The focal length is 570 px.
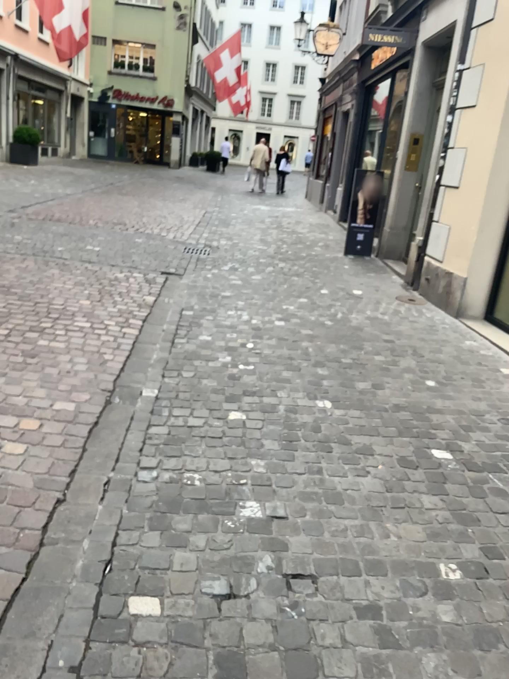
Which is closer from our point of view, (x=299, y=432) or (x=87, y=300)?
(x=299, y=432)

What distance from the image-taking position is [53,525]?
2084mm

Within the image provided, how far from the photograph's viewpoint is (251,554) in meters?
2.02

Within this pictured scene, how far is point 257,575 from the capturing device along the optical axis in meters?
1.91

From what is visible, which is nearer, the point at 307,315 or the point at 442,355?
the point at 442,355

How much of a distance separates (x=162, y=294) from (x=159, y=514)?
2.96 m

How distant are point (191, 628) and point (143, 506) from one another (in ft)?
2.08

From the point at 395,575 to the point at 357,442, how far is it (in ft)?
3.20

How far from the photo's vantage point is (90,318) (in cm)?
424

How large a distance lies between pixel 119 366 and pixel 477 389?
7.71 feet

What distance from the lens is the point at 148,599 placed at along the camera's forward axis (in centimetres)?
178

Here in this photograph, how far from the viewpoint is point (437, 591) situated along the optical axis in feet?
6.33

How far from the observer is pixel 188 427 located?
292 cm

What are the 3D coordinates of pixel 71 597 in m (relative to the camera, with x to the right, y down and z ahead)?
(-0.56, 0.82, 1.76)

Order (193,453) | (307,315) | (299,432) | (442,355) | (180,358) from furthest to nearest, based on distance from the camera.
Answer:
(307,315)
(442,355)
(180,358)
(299,432)
(193,453)

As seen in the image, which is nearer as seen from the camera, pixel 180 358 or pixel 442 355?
pixel 180 358

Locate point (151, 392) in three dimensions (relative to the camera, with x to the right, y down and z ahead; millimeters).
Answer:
(-587, 347, 3262)

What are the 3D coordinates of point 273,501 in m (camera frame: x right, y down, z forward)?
(0.08, 0.70, 2.34)

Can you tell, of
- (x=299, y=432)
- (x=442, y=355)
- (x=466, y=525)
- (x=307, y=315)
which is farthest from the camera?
(x=307, y=315)

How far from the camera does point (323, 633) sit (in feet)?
5.58

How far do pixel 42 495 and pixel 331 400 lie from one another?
1756 millimetres

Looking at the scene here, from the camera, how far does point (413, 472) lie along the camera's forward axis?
8.77 ft

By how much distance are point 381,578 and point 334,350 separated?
7.88 feet
